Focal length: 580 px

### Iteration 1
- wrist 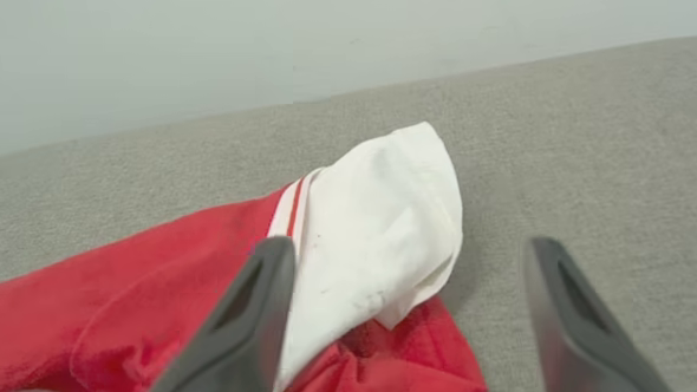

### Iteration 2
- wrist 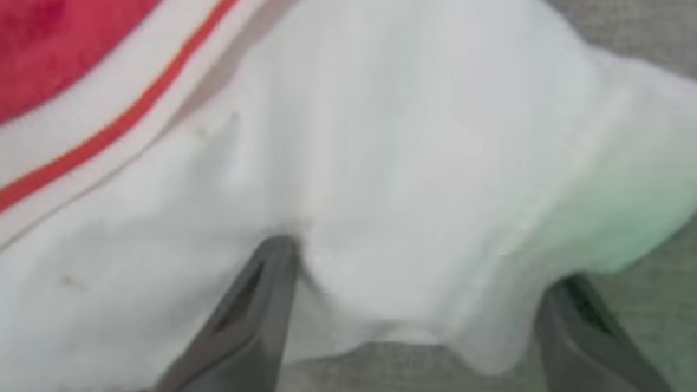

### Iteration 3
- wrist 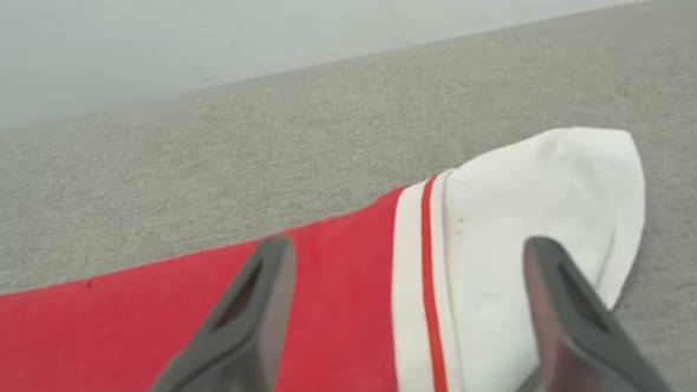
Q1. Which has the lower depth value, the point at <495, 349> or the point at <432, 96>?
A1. The point at <495, 349>.

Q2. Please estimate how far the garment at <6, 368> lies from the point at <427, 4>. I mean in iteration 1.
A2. 487 millimetres.

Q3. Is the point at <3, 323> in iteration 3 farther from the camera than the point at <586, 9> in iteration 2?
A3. Yes.

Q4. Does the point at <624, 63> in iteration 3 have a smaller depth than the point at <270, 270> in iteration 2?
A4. No.

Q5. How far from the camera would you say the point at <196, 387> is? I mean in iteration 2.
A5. 77 millimetres.

